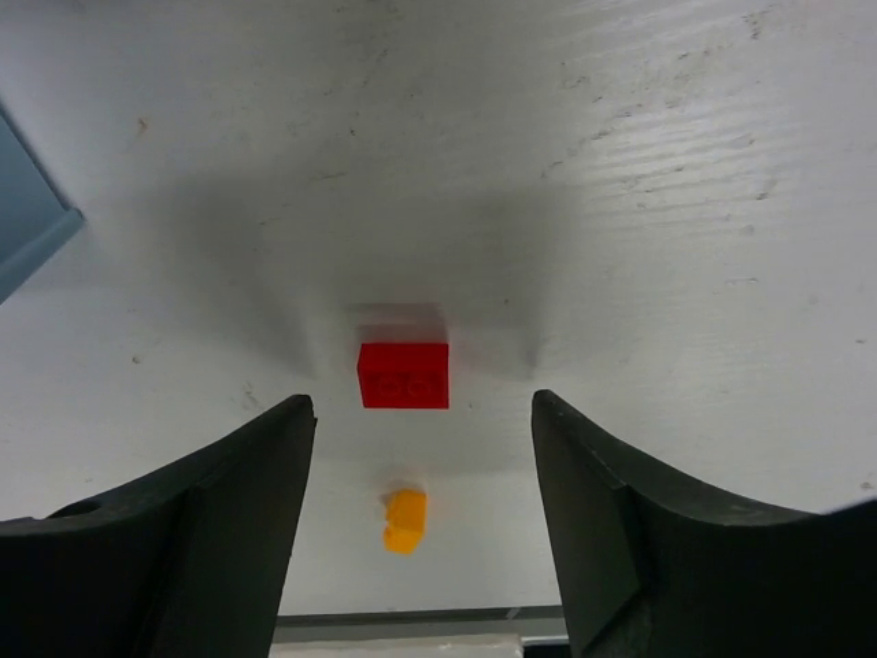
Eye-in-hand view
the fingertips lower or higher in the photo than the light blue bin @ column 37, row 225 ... Lower.
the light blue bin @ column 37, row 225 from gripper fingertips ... 10 centimetres.
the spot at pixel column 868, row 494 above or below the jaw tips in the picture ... Below.
